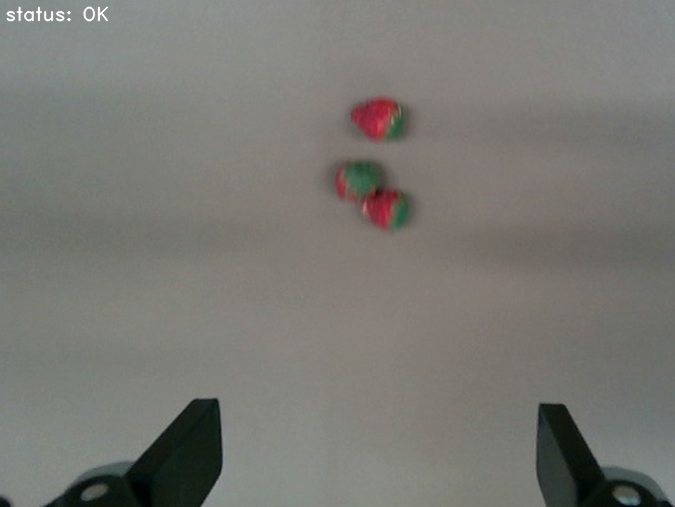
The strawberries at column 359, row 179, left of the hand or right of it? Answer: left
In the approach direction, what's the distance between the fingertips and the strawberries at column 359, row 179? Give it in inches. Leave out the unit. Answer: 9.8
